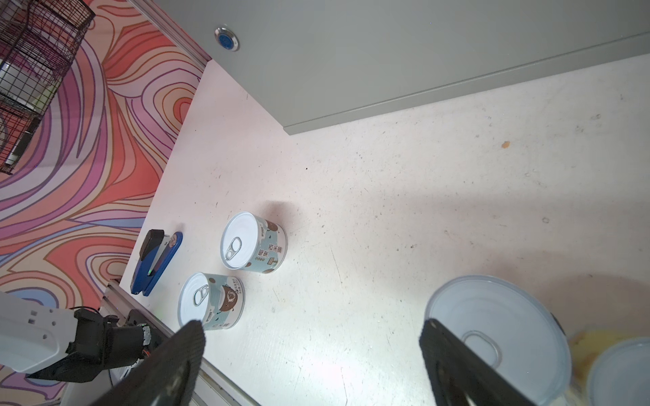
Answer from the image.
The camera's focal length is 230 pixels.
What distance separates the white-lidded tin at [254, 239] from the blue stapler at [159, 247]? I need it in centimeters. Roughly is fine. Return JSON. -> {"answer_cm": 32}
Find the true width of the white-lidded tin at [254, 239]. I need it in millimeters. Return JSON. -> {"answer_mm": 93}
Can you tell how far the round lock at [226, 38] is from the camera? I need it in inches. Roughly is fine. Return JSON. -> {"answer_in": 10}
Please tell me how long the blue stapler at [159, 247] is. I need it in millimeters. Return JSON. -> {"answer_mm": 141}
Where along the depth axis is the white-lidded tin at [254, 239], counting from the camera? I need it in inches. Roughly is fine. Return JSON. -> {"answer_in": 12}
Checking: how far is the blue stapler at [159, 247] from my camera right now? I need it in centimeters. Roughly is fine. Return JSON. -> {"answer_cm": 48}
